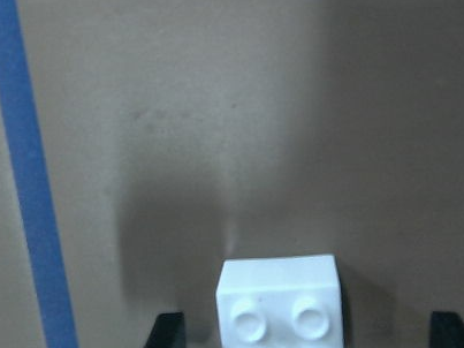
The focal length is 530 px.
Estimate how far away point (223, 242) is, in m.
0.16
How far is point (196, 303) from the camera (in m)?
0.16
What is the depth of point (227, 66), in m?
0.15
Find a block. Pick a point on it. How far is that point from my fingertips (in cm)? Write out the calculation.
Where the fingertips would meet: pixel (311, 329), depth: about 16.0 cm
Block: pixel (279, 305), depth: about 14.4 cm
Forward = object depth - fingertip depth = 14.4 - 16.0 = -1.6 cm
Right of the fingertips: about -1.0 cm
Down from the fingertips: about -1.2 cm
Straight-line distance = sqrt(forward^2 + right^2 + down^2) = sqrt((-1.6)^2 + (-1.0)^2 + (-1.2)^2) = 2.2 cm
